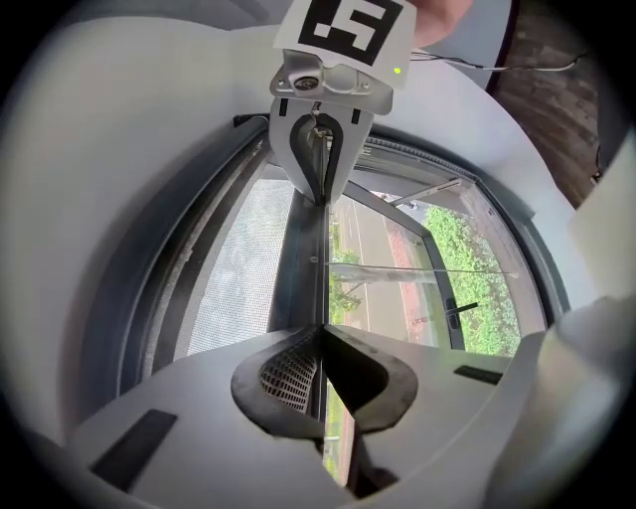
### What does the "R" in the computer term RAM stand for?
Random

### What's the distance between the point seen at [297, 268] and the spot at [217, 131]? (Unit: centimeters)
33.6

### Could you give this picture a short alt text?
A gripper's-eye view of a window with an open pane and greenery outside.

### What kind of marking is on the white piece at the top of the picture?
A black and white square marker pattern

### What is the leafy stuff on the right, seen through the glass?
Green bushes or foliage

